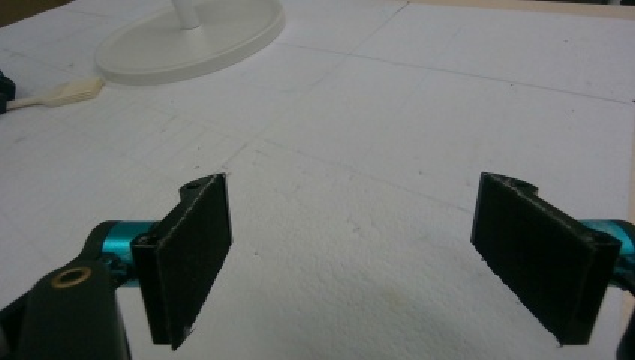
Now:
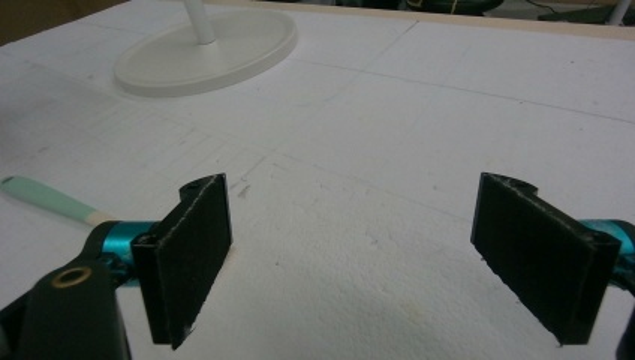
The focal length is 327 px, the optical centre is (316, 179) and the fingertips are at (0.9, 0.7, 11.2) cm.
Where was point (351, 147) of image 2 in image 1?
[335, 132]
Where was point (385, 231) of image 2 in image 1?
[368, 218]
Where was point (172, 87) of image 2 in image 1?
[155, 74]
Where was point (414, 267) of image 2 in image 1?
[396, 255]
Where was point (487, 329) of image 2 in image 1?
[470, 317]
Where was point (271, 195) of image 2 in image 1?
[252, 183]
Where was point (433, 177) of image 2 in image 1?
[419, 162]
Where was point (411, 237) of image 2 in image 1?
[394, 224]
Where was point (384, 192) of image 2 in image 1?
[368, 178]
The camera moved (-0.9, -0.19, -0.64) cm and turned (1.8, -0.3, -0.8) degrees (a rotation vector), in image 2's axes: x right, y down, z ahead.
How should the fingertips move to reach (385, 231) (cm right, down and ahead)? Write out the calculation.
Match in image 1: (368, 218)
Lens distortion: small
Corrected for the turn = (368, 218) rotated by (-1.8, 0.3, 0.8) degrees = (369, 229)
Disparity in x = 369 - 385 = -16 px
Pixels from centre = 369 - 316 = 53 px
Depth = (focal length * move right - pixels from centre * move ahead) / disparity = (327 * (-0.9) - 53 * (-0.64)) / (-16) = (-294.3 - (-33.92)) / (-16) = -260.38 / (-16) = 16.3 cm
Right of the camera = (x - centre x) * depth / focal length = (385 - 316) * 16.3 / 327 = 3.4 cm
Down from the camera = (y - centre y) * depth / focal length = (231 - 179) * 16.3 / 327 = 2.6 cm
From the fingertips = (right, down, depth) - fingertips = (3.4, 2.6, 16.3) - (0.9, 0.7, 11.2) = (2.5, 1.9, 5.1) cm
Between the fingers? no
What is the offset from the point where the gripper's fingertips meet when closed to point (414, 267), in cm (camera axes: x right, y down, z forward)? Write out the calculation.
Match in image 1: (396, 255)
Lens distortion: small
Corrected for the turn = (396, 255) rotated by (-1.8, 0.3, 0.8) degrees = (397, 267)
Disparity in x = 397 - 414 = -17 px
Pixels from centre = 397 - 316 = 81 px
Depth = (focal length * move right - pixels from centre * move ahead) / disparity = (327 * (-0.9) - 81 * (-0.64)) / (-17) = (-294.3 - (-51.84)) / (-17) = -242.46 / (-17) = 14.3 cm
Right of the camera = (x - centre x) * depth / focal length = (414 - 316) * 14.3 / 327 = 4.3 cm
Down from the camera = (y - centre y) * depth / focal length = (267 - 179) * 14.3 / 327 = 3.8 cm
From the fingertips = (right, down, depth) - fingertips = (4.3, 3.8, 14.3) - (0.9, 0.7, 11.2) = (3.4, 3.1, 3.1) cm
Between the fingers? no
